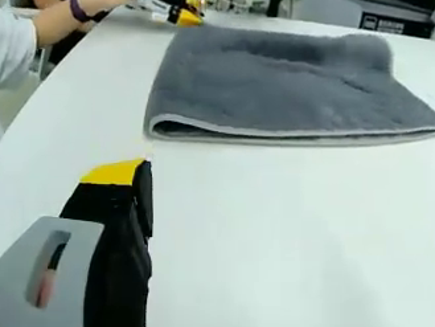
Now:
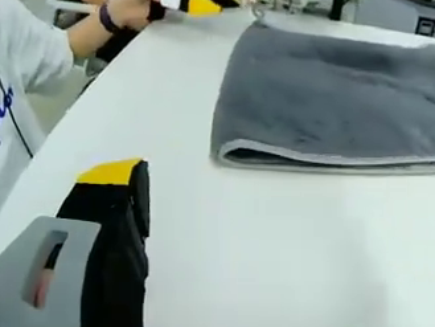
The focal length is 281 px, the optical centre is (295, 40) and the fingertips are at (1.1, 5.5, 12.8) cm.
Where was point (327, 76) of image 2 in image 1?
[253, 65]
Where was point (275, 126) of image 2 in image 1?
[198, 104]
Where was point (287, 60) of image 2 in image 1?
[218, 52]
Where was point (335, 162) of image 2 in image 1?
[249, 133]
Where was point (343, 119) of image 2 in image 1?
[262, 100]
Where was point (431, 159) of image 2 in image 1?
[340, 133]
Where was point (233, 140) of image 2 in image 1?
[160, 115]
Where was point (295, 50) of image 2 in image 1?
[226, 44]
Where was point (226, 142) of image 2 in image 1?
[154, 117]
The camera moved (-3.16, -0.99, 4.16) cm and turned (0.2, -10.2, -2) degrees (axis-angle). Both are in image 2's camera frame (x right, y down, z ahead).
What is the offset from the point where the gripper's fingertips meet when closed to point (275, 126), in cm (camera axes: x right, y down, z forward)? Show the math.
Match in image 1: (198, 104)
Lens distortion: too large to triangulate
Depth ≈ 22.3 cm
Right of the camera ≈ -1.6 cm
Down from the camera ≈ 7.1 cm
From the fingertips = (right, down, depth) − fingertips = (-1.6, 7.1, 22.3) − (1.1, 5.5, 12.8) = (-2.7, 1.6, 9.5) cm
Between the fingers? no
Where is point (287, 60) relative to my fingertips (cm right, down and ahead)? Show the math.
Match in image 1: (218, 52)
Lens distortion: too large to triangulate
Depth ≈ 36.9 cm
Right of the camera = (x − centre x) × depth ÷ focal length = (287 − 295) × 36.9 ÷ 281 = -1.1 cm
Down from the camera = (y − centre y) × depth ÷ focal length = (60 − 40) × 36.9 ÷ 281 = 2.6 cm
From the fingertips = (right, down, depth) − fingertips = (-1.1, 2.6, 36.9) − (1.1, 5.5, 12.8) = (-2.2, -2.9, 24.1) cm
Between the fingers? no
